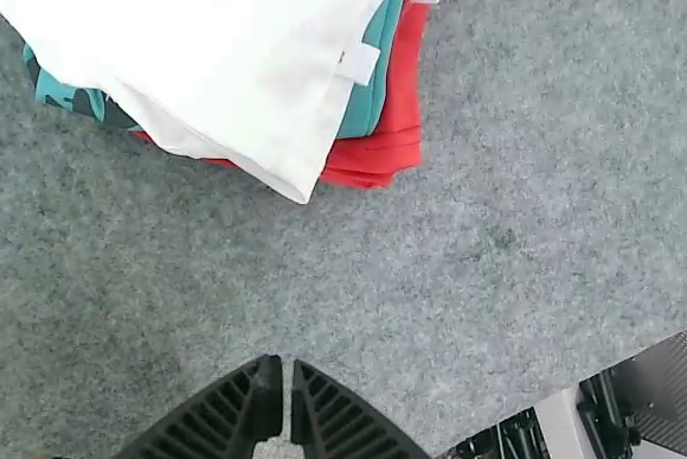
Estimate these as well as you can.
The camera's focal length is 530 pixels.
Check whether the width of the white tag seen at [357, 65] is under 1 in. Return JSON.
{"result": true}
